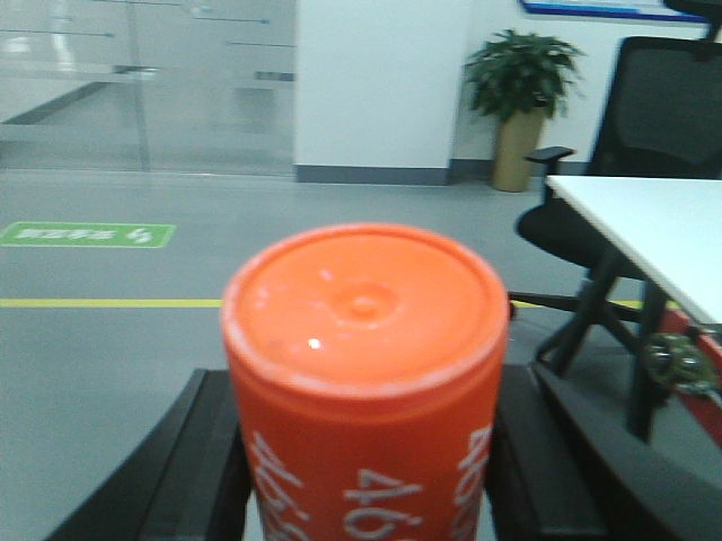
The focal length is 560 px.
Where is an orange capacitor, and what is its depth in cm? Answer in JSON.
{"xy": [367, 384], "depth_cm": 7.3}
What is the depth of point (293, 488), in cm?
8.3
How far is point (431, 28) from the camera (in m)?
3.199
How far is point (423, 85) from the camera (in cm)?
332.1
